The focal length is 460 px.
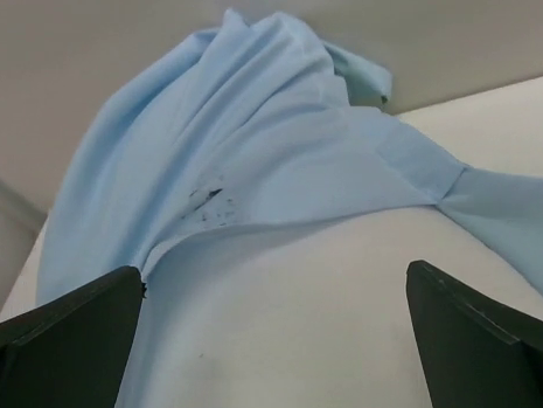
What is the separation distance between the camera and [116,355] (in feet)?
0.419

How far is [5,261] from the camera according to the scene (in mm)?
808

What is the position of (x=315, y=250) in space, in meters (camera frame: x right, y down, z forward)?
(0.041, 0.043, 0.423)

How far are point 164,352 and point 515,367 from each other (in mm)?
417

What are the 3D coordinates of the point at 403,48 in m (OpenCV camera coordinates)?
(0.129, -0.152, 0.448)

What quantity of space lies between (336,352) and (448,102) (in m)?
0.279

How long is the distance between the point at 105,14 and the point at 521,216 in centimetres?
43.8

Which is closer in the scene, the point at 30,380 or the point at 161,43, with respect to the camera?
the point at 30,380

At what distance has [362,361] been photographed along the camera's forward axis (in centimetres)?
35.4

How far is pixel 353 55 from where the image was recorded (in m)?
0.464

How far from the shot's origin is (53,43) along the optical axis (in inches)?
20.77

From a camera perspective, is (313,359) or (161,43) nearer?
(313,359)

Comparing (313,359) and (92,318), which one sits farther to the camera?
(313,359)

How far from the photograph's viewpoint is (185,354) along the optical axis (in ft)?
1.430

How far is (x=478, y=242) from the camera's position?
0.364 meters

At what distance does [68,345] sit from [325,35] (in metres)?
0.415

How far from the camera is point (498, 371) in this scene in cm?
8.3

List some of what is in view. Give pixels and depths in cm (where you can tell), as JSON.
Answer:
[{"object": "pillowcase", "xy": [230, 129]}, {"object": "pillow", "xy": [299, 339], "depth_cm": 38.7}]
